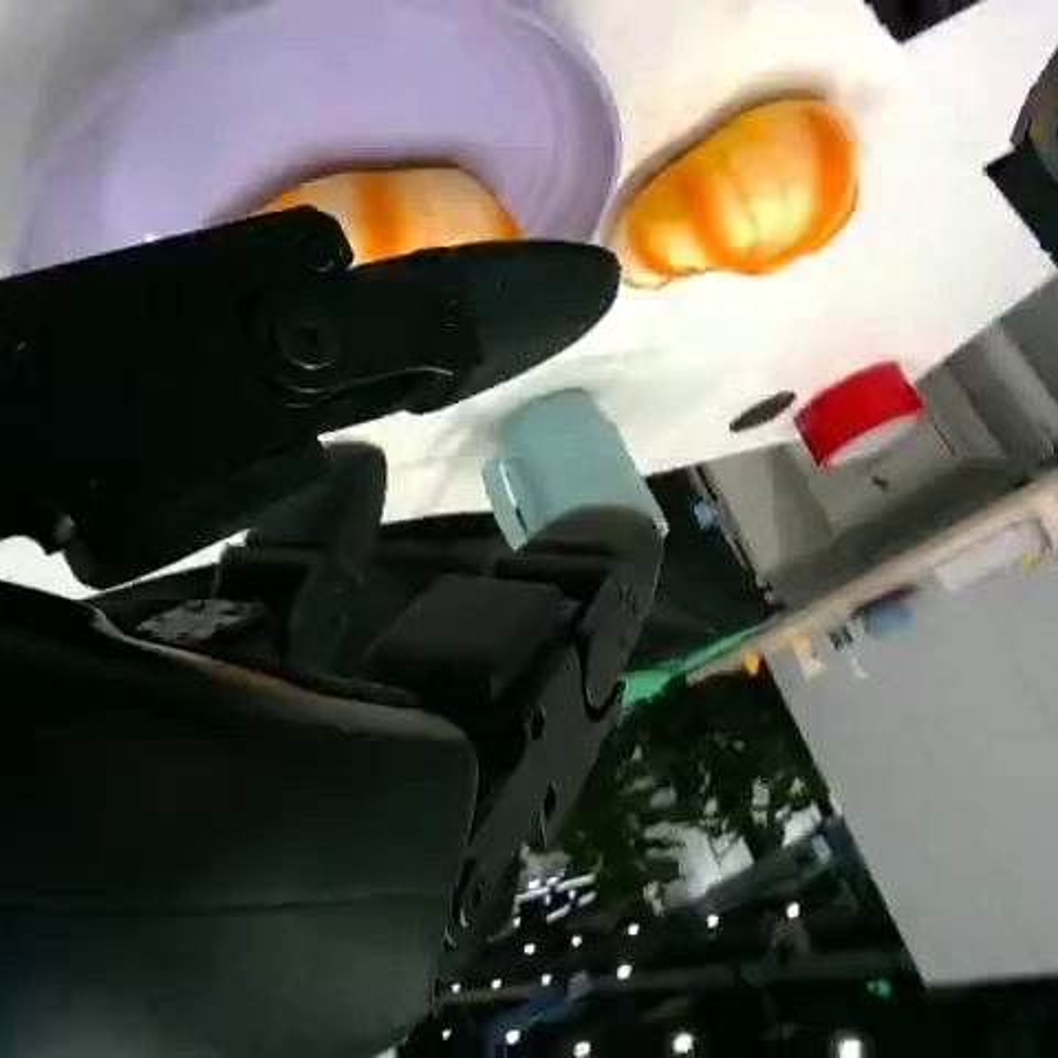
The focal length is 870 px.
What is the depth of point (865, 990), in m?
3.84
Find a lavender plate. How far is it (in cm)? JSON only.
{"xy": [232, 113], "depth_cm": 24.0}
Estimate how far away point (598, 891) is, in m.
4.21
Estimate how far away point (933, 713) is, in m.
2.50
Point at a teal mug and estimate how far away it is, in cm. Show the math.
Location: (560, 463)
Edges: (496, 517), (626, 452)
Span in the image = sqrt((626 - 496)**2 + (517 - 452)**2) = 145 px
Physical span ~ 8.6 cm
Depth = focal length * physical span / span in the image = 870 * 8.6 / 145 = 51.6 cm
